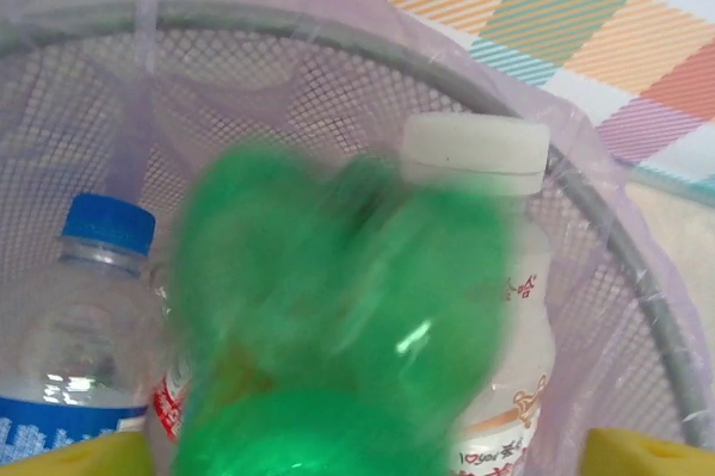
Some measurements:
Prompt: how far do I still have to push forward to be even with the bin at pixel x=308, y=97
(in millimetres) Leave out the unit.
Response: 95

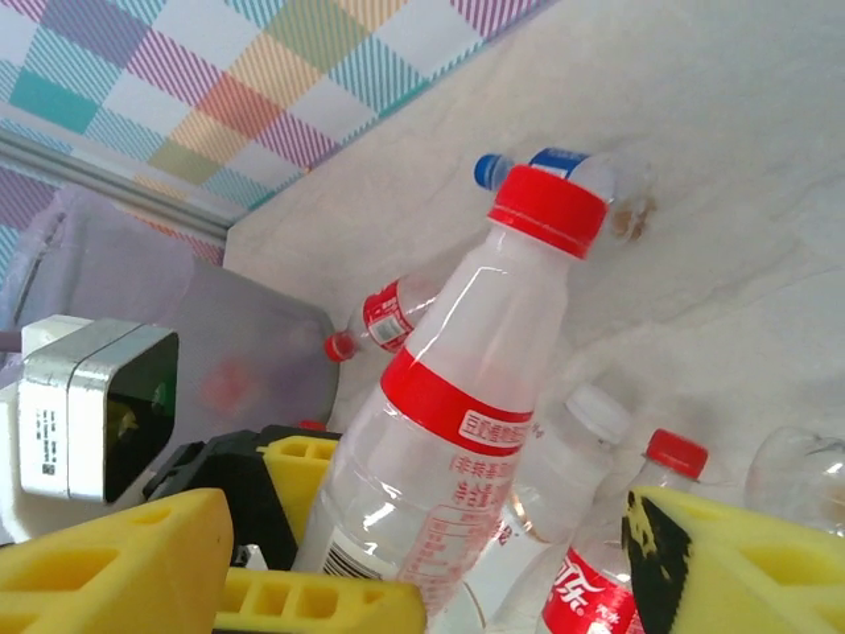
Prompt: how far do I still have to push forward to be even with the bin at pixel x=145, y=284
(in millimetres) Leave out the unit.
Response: 324

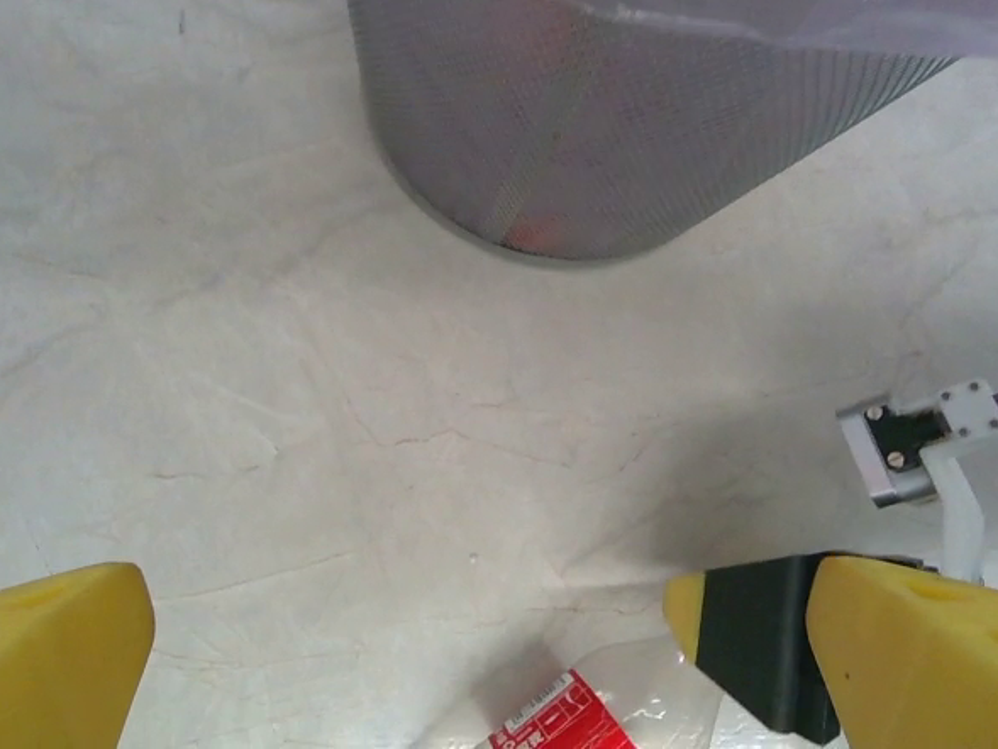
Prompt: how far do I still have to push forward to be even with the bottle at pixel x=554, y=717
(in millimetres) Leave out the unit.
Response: 111

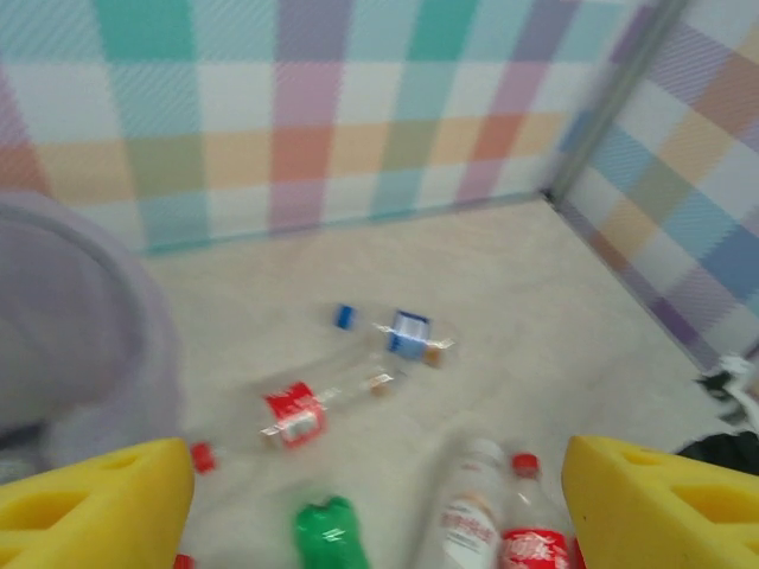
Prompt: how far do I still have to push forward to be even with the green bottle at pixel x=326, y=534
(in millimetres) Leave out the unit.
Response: 202

